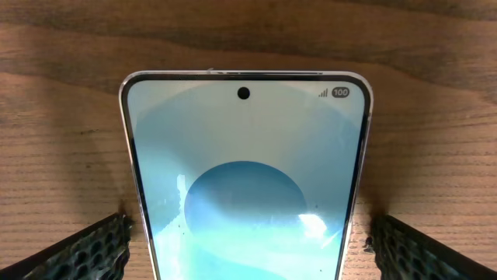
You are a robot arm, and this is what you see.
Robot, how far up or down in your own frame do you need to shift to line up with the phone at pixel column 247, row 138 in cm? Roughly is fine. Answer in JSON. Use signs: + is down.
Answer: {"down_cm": -4}
